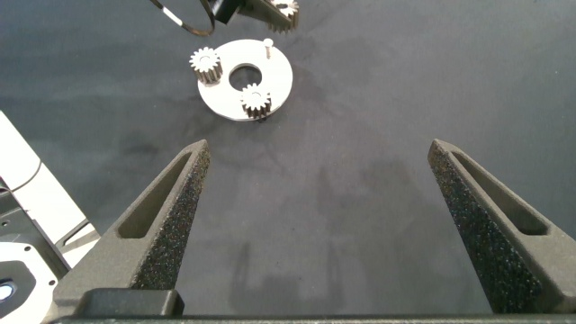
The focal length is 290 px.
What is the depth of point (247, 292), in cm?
34.0
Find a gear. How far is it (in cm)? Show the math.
Position in the image: (204, 59)
Edges: (199, 49), (215, 81)
Size in the image = sqrt((215 - 199)**2 + (81 - 49)**2) = 36 px
Physical size ~ 4.9 cm
Distance from the camera = focal length * physical size / size in the image = 290 * 4.9 / 36 = 39.5 cm
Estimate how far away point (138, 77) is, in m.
0.438
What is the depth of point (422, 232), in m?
0.364
